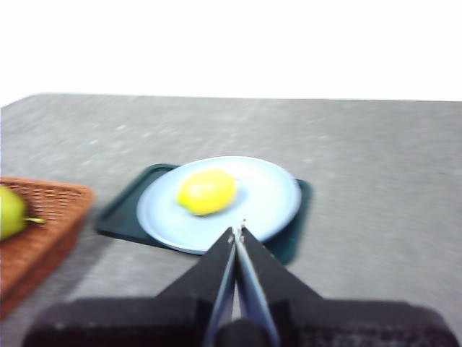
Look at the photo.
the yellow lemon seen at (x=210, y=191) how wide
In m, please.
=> 0.050 metres
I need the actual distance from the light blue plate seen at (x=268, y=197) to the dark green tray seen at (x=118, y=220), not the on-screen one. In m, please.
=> 0.197 metres
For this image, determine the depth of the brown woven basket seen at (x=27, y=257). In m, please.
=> 0.295 metres
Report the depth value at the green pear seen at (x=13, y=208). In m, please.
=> 0.380 metres
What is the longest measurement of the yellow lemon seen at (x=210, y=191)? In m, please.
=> 0.073 metres
